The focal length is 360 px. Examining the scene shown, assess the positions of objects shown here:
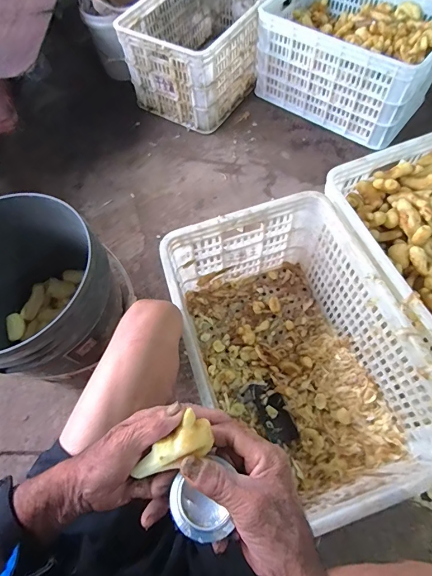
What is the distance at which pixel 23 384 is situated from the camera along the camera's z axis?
88.1 centimetres

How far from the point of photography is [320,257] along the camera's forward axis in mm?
822

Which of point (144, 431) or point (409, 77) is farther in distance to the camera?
point (409, 77)

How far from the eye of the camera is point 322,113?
1.179 m

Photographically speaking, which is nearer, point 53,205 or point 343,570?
point 343,570

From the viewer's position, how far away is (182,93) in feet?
3.731

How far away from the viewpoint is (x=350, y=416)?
2.475 feet

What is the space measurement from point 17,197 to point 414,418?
824 millimetres

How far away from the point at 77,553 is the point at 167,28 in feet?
4.954

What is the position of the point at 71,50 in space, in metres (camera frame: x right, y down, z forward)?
(-0.625, -1.030, 1.461)

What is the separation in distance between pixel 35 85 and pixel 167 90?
0.682 meters

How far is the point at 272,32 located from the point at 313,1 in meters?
0.309

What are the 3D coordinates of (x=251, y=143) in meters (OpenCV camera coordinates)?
(0.123, -0.497, 1.192)

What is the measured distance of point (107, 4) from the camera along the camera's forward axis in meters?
1.172

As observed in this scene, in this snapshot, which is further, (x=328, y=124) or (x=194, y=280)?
(x=328, y=124)

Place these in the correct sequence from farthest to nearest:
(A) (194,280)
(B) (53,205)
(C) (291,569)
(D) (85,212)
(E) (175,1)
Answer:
(E) (175,1), (D) (85,212), (A) (194,280), (B) (53,205), (C) (291,569)

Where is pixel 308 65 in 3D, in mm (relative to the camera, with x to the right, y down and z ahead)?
(293, -704, 1080)

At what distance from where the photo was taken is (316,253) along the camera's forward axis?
83.6cm

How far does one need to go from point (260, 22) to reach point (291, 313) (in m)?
0.927

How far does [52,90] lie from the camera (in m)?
1.364

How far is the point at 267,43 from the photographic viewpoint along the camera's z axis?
111.6 cm

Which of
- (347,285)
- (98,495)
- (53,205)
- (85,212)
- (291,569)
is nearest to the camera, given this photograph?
(291,569)

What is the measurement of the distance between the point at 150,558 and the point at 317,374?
0.518m
